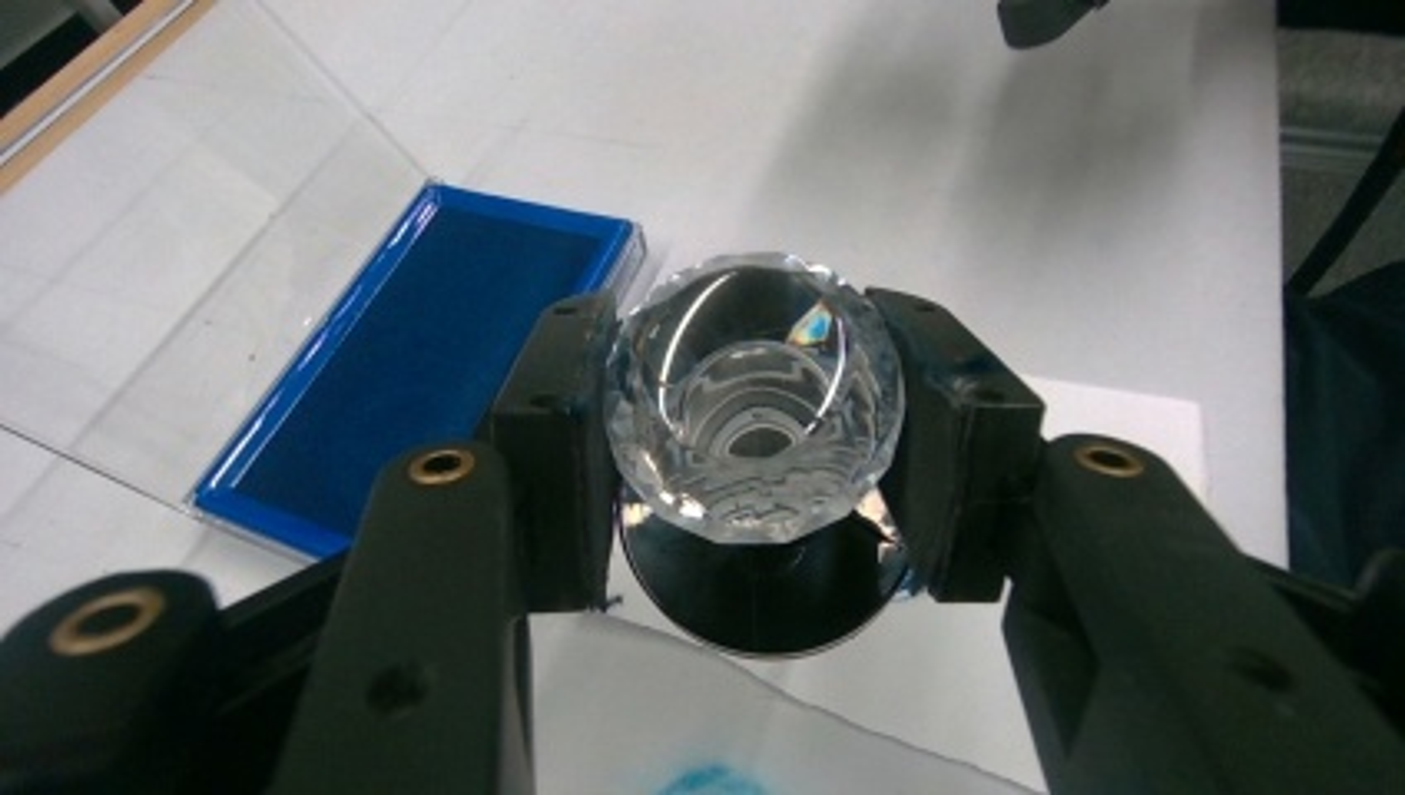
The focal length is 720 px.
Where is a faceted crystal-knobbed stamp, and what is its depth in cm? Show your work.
Pixel: (753, 428)
Edges: (608, 399), (902, 399)
Apparent span = 902 - 608 = 294 px
Actual span ≈ 3.3 cm
Depth = focal length × actual span / apparent span = 720 × 3.3 / 294 = 8.1 cm
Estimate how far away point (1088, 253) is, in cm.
22.7
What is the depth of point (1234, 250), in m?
0.221
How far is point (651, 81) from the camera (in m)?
0.301
